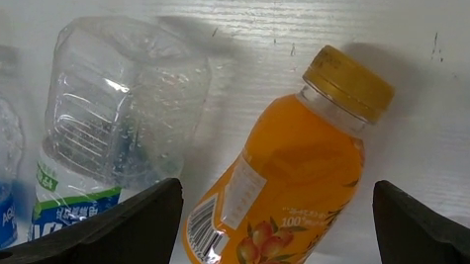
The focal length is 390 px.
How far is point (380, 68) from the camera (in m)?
0.193
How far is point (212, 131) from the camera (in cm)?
23.4
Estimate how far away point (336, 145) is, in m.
0.167
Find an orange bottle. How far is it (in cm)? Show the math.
Pixel: (282, 175)
Opposite edges: (245, 144), (340, 212)
Apparent span = √((340 − 245)² + (212 − 144)²) = 117 px
True span ≈ 5.2 cm
Distance from the camera = focal length × true span / apparent span = 390 × 5.2 / 117 = 17.3 cm
